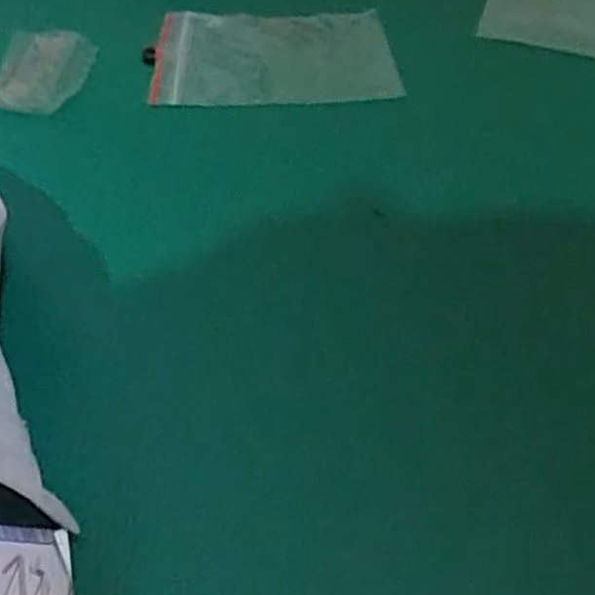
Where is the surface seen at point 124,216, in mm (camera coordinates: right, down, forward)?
(-69, -32, 300)

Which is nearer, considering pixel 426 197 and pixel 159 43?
pixel 426 197

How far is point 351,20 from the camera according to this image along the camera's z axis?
15.16 inches

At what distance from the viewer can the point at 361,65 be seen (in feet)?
1.17

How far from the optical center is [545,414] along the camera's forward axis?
32.9 cm

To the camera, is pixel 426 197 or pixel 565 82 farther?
pixel 565 82

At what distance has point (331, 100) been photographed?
0.35m

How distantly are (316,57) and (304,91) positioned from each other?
26mm

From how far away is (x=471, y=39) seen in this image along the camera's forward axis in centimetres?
39.0

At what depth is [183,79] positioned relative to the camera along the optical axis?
0.35 meters

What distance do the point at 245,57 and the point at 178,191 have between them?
0.09 m

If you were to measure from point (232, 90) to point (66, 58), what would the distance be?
3.27 inches

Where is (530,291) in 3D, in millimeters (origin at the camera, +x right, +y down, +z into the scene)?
(100, -3, 313)

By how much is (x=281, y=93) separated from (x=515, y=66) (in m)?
0.12

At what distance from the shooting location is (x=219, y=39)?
14.53 inches

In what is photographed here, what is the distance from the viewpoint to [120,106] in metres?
0.34

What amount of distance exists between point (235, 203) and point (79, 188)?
63 mm

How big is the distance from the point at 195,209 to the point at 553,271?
0.15 metres

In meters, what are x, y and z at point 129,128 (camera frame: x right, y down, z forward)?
(-0.074, -0.074, 0.329)

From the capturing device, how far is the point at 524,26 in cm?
38.9

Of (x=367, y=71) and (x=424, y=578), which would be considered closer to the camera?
(x=424, y=578)
